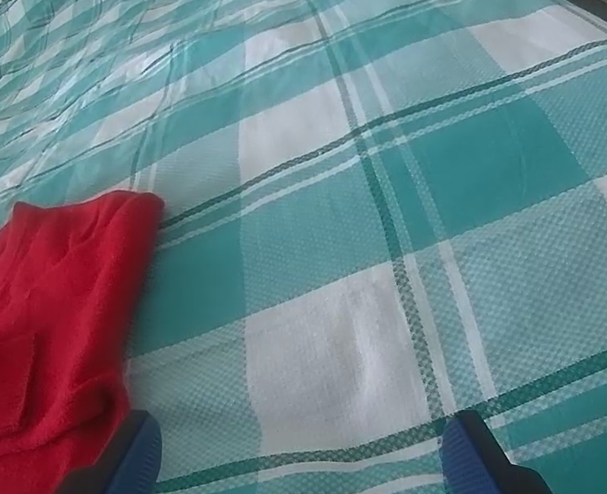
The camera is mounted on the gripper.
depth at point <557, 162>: 8 in
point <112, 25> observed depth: 38 in
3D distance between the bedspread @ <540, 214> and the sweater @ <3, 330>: 13 in
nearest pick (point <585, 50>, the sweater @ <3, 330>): point <585, 50>
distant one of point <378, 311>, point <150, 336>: point <150, 336>
